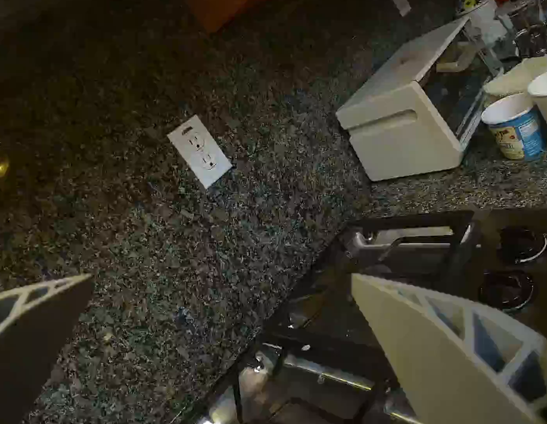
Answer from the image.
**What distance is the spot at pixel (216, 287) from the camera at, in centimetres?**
It's roughly 63.7 centimetres from the lens.

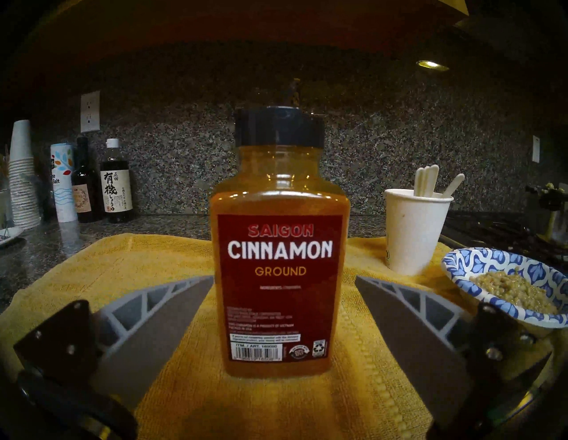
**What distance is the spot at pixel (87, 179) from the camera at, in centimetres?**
It's roughly 46.4 centimetres from the lens.

